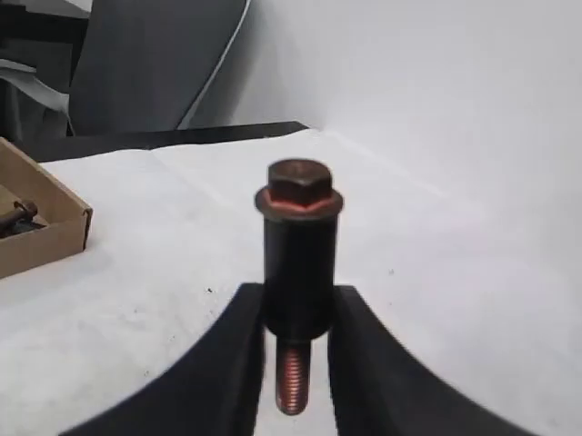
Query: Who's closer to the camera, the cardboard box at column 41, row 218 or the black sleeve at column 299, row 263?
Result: black sleeve
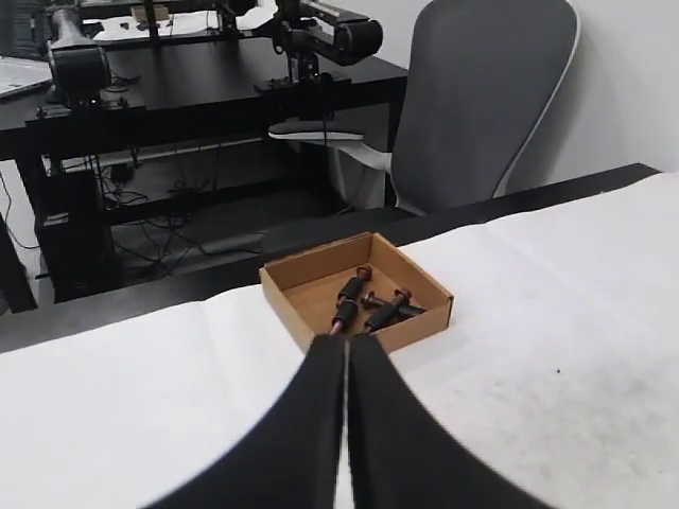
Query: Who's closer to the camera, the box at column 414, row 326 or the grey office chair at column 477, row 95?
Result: box
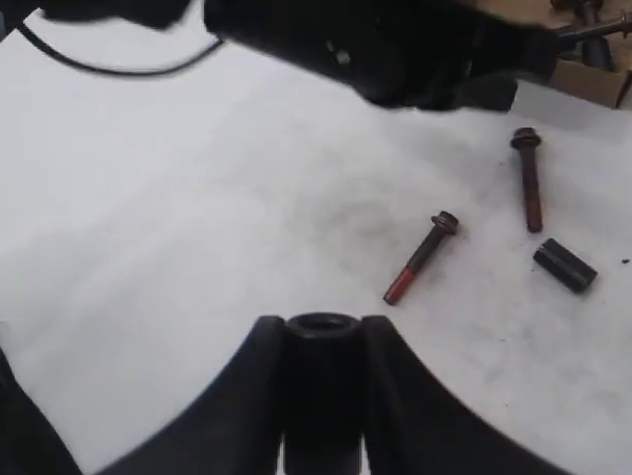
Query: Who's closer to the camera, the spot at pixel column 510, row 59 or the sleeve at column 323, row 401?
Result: sleeve at column 323, row 401
